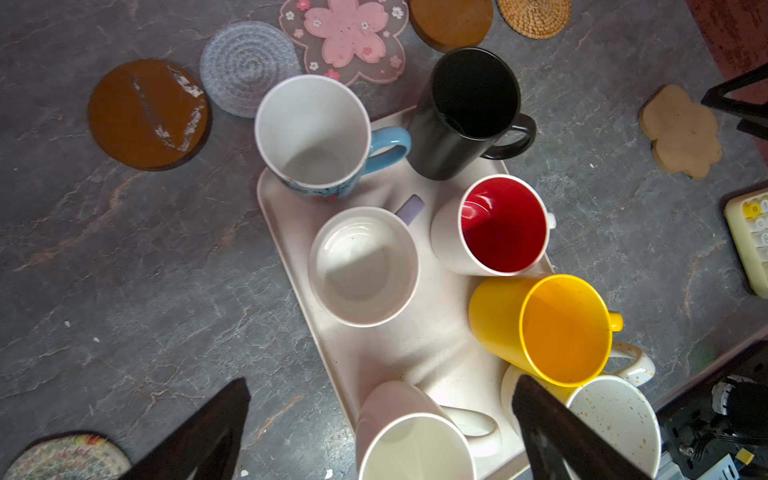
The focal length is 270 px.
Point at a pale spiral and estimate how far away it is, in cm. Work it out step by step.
Location: (249, 68)
Edge pixels: (209, 97), (283, 32)
Apparent size = √((283 - 209)² + (97 - 32)²) = 98 px
Real size ≈ 10.8 cm
Distance from the camera = focal length · real size / apparent size = 270 · 10.8 / 98 = 29.8 cm
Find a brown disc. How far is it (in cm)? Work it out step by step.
Location: (147, 114)
Edge pixels: (124, 164), (175, 65)
Apparent size = √((175 - 124)² + (164 - 65)²) = 111 px
Real size ≈ 10.9 cm
Distance from the camera = focal length · real size / apparent size = 270 · 10.9 / 111 = 26.5 cm
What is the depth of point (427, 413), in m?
0.184
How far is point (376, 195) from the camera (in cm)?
30.2
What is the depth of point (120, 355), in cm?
25.4
